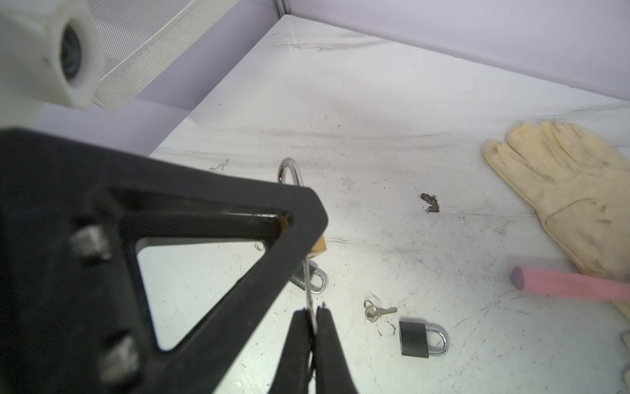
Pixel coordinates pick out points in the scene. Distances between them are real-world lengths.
Q: How far would I have to move to get from the spot at pixel (x=536, y=318) to the spot at pixel (x=554, y=148) in a straight line? Answer in a sentence.
A: The estimated distance from the spot at pixel (x=554, y=148) to the spot at pixel (x=536, y=318) is 21.0 centimetres.
Q: Measure the spot at pixel (x=89, y=97) to the spot at pixel (x=279, y=115), straight line. Answer in a sentence.
A: The spot at pixel (x=279, y=115) lies at a distance from the spot at pixel (x=89, y=97) of about 39.1 centimetres.
Q: Say the depth of the spot at pixel (x=519, y=76). Answer in a sentence.
A: From the look of it, the spot at pixel (x=519, y=76) is 38.6 centimetres from the camera.
Q: Camera distance of the spot at pixel (x=536, y=318)? Tell me briefly.
A: The depth of the spot at pixel (x=536, y=318) is 26.6 centimetres.
Q: How much distance separates the camera from the spot at pixel (x=554, y=148)? Tell me briefly.
A: The spot at pixel (x=554, y=148) sits 31.8 centimetres from the camera.
Q: How far from the camera would you say the spot at pixel (x=279, y=115) is? Answer in a sentence.
A: The range from the camera to the spot at pixel (x=279, y=115) is 46.2 centimetres.
